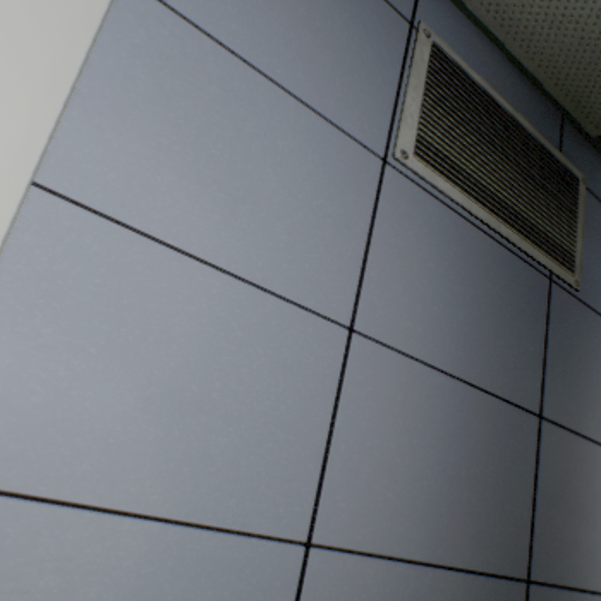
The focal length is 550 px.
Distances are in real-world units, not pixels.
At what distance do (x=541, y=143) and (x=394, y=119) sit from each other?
29.8 inches

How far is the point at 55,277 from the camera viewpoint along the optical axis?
0.96 meters

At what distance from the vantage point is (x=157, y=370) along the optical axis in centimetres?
103

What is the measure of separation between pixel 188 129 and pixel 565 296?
1.44m

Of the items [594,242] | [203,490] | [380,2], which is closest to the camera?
[203,490]

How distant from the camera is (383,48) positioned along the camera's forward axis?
61.2 inches

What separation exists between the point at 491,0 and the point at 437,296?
990 mm

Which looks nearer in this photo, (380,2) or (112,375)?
(112,375)

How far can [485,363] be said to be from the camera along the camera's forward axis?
159 cm

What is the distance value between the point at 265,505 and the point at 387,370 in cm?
45

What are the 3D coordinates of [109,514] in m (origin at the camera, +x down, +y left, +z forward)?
(0.36, 0.32, 0.94)

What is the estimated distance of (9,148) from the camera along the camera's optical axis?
92 centimetres

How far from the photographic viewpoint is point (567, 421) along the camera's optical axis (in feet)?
5.88

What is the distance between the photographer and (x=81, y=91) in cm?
104

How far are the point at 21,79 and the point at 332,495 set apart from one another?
0.99 m

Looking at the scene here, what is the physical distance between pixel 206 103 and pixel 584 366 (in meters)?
1.56

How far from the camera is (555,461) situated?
5.63 ft

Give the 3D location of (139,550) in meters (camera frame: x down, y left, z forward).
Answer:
(0.43, 0.28, 0.96)

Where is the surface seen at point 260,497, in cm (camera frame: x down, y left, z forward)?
(40, 8, 110)

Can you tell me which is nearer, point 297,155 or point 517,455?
point 297,155

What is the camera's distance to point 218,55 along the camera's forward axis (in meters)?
1.23

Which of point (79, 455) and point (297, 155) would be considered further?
point (297, 155)

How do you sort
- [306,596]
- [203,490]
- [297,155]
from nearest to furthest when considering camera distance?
1. [203,490]
2. [306,596]
3. [297,155]
